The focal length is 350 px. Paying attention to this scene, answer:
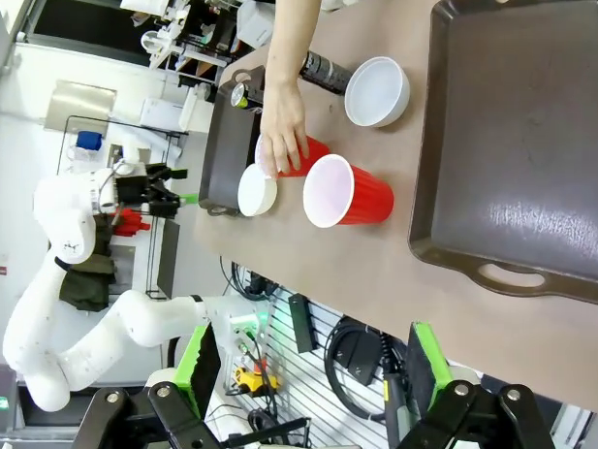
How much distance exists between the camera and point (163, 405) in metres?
0.083

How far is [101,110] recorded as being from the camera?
340.1cm

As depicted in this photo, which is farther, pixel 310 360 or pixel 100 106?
pixel 100 106

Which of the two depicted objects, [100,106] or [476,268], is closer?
[476,268]

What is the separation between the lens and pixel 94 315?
3962 mm

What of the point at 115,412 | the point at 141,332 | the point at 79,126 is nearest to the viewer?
the point at 115,412

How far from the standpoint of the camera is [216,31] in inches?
98.77

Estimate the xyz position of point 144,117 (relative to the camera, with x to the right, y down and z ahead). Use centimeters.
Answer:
(-170.3, -118.3, 352.2)

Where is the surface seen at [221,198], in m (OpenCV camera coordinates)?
(-0.217, -0.074, 0.969)

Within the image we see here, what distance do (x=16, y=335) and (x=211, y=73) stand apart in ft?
10.141

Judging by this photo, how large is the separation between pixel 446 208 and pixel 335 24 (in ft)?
1.521

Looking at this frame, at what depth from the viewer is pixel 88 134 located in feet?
10.938

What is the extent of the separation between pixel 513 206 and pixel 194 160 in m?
3.561

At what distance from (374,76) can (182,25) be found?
233.0cm

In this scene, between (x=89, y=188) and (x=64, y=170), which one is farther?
(x=64, y=170)

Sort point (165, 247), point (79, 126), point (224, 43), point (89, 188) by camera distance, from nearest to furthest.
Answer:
point (89, 188) → point (224, 43) → point (79, 126) → point (165, 247)

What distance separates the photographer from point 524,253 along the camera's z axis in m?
0.343

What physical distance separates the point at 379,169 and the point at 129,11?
162.51 inches

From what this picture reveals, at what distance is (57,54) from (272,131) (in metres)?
3.989

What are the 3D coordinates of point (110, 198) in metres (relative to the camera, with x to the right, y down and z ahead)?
(-0.349, -0.050, 0.585)

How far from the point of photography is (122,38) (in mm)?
3274

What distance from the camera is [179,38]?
95.33 inches

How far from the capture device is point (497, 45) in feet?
1.231
